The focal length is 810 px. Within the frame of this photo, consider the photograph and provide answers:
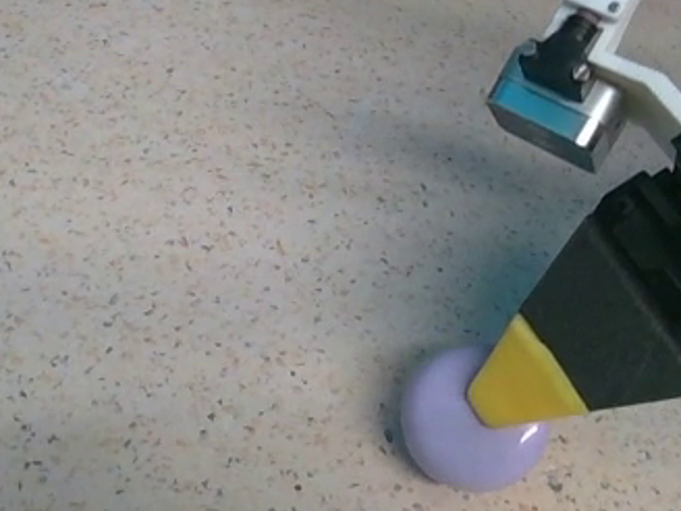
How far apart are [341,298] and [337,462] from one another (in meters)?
0.075

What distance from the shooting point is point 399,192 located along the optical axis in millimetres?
387

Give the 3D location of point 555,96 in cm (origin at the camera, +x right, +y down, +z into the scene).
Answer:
(7.0, -5.2, 26.8)

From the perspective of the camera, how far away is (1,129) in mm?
343

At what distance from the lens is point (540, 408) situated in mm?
252

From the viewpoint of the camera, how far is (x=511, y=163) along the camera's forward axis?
16.83 inches

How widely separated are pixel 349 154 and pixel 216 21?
0.117 meters

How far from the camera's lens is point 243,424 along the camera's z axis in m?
0.280

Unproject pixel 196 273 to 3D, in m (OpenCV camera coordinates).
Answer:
(-0.057, 0.007, 0.320)

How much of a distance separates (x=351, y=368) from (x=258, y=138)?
13.2cm

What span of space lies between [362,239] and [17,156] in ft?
0.497

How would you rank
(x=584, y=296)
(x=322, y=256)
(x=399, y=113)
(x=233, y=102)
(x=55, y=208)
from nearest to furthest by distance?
(x=584, y=296), (x=55, y=208), (x=322, y=256), (x=233, y=102), (x=399, y=113)

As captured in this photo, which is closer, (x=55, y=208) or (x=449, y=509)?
(x=449, y=509)

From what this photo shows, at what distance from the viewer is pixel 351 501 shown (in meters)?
0.272

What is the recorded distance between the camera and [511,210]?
401 mm

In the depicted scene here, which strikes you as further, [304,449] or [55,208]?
[55,208]

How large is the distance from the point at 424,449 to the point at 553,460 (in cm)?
6.2

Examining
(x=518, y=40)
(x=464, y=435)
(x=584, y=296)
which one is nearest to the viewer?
(x=584, y=296)

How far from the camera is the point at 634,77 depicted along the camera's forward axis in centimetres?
25.6

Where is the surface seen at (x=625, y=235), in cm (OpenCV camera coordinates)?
(8.3, -0.6, 23.8)

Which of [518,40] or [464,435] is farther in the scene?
[518,40]

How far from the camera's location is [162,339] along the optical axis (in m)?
0.294

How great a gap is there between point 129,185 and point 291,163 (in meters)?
0.078
